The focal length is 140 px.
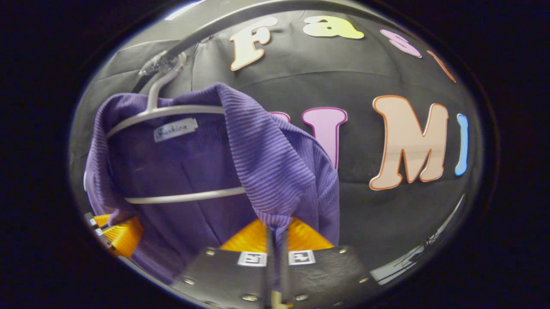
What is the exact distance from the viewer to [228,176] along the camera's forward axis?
13.8 cm

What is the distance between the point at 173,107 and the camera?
3.47 inches

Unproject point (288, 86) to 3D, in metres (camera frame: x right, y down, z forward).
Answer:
(0.038, -0.255, 0.379)

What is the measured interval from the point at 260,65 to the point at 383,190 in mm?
643

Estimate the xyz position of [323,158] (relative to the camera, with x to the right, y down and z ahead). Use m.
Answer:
(0.053, 0.000, 0.149)

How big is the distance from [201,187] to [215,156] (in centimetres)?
4.2

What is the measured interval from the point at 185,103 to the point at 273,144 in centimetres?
9.3

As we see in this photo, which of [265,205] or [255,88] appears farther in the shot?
[255,88]

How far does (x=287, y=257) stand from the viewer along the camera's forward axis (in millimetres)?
62

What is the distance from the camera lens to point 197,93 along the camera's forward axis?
92 mm

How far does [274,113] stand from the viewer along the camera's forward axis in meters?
0.417

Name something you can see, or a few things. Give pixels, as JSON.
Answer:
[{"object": "black cloth wall", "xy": [386, 77]}, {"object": "white hanger", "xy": [172, 110]}]

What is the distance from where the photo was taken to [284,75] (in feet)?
1.223

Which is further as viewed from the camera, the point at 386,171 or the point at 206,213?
the point at 386,171

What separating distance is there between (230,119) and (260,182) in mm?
54

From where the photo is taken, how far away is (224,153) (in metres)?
0.134

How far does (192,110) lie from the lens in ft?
0.318

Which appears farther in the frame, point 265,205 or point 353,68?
point 353,68
